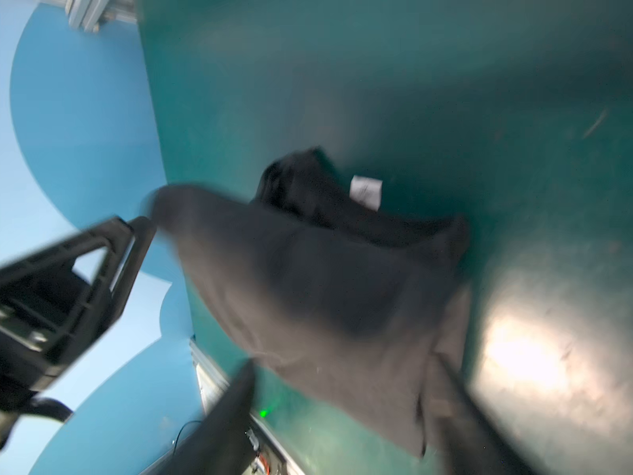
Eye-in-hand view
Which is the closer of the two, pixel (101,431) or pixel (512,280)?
Pixel (512,280)
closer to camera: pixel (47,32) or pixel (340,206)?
Pixel (340,206)
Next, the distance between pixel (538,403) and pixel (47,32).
768mm
